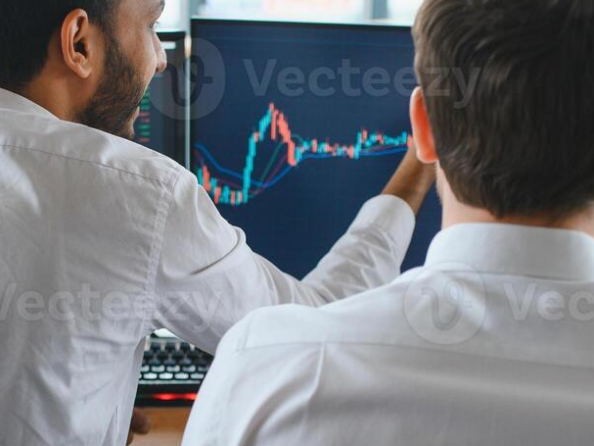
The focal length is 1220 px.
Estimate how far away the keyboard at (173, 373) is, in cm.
170.2
